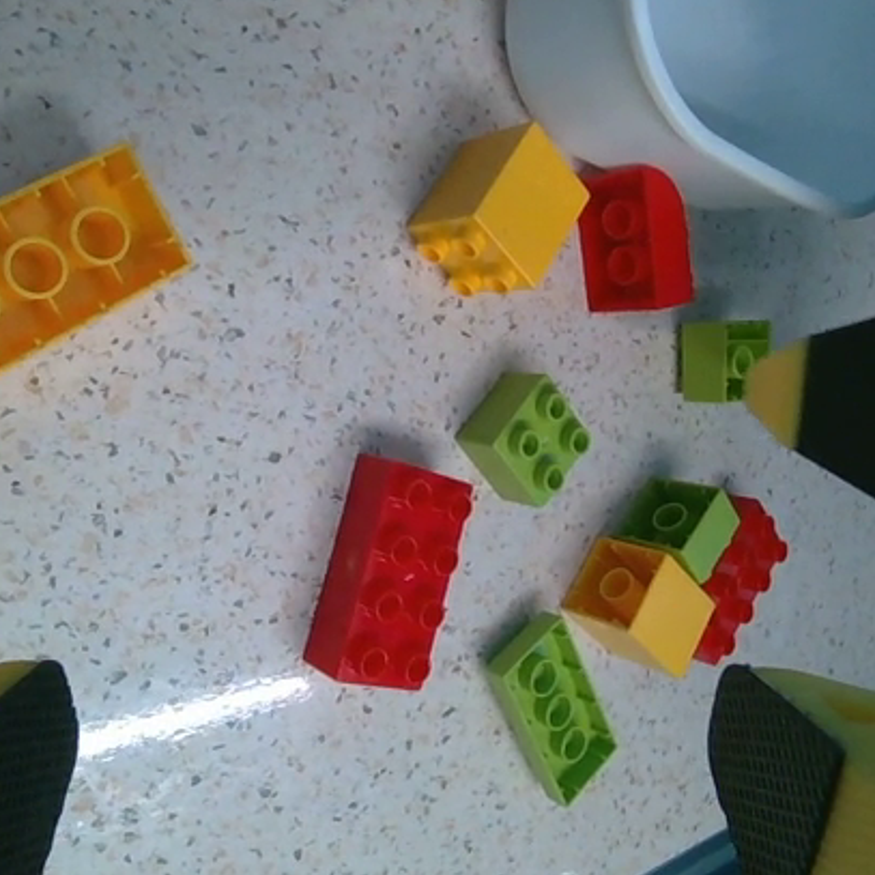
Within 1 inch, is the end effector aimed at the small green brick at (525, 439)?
nope
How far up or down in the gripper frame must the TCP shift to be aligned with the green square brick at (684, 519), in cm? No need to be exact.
down: 11 centimeters
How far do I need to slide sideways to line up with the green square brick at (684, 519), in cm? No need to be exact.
right: 11 centimeters
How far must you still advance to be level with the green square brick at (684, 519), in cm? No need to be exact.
19 centimeters
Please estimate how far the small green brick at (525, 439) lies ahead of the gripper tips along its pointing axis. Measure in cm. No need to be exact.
16 centimeters
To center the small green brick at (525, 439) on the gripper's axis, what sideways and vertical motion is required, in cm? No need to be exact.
right: 4 centimeters, down: 6 centimeters
